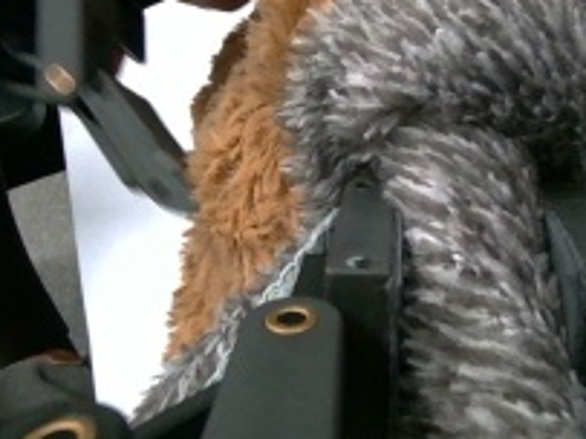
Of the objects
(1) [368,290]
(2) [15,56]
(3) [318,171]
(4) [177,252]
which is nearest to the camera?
(1) [368,290]

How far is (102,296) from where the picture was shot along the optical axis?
350mm

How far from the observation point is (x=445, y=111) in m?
0.084

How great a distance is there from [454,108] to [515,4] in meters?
0.017

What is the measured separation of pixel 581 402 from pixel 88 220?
0.371 metres

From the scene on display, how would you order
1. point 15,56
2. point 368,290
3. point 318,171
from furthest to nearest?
point 15,56 > point 318,171 > point 368,290

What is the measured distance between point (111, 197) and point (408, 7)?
34.7 cm

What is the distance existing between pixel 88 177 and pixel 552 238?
0.395m

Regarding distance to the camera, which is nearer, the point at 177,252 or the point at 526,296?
the point at 526,296

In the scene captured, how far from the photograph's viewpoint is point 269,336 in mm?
65

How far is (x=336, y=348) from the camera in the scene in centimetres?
6.2

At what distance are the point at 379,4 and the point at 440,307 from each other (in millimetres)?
45

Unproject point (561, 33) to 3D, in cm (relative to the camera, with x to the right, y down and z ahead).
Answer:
(3.7, -2.6, 8.1)

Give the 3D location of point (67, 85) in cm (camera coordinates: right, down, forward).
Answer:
(-5.5, -3.4, 16.4)

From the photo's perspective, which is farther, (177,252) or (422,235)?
(177,252)

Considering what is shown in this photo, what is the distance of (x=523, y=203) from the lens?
0.264 ft

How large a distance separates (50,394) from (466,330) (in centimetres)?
40.5

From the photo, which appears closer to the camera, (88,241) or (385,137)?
(385,137)

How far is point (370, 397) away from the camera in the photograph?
0.071m

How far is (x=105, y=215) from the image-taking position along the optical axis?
39.9cm

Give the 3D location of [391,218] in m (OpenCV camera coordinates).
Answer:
(0.013, 0.000, 0.080)

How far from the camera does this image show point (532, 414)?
0.202 feet

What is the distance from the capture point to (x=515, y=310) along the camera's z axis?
0.069m
